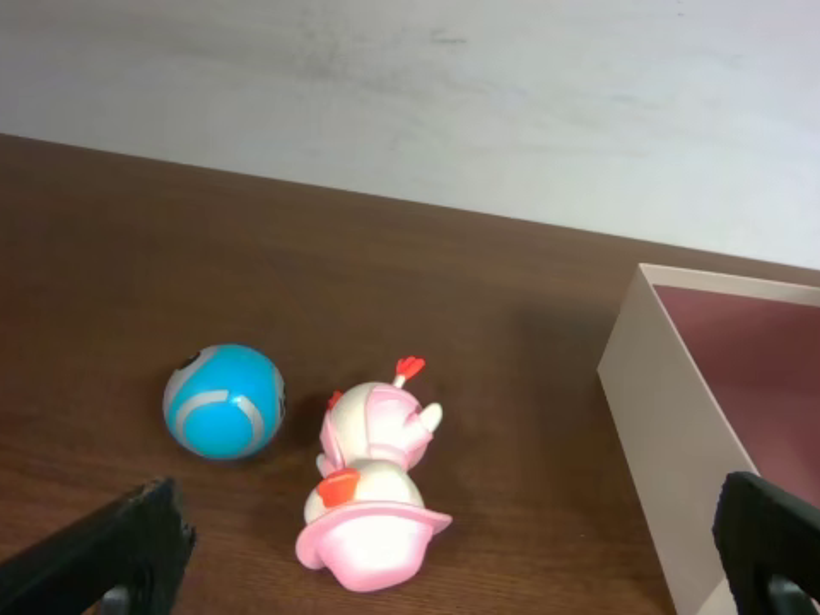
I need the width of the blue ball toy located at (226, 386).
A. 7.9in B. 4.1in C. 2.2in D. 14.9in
C. 2.2in
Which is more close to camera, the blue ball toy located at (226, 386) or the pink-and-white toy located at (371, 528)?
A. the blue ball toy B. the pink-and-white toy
B. the pink-and-white toy
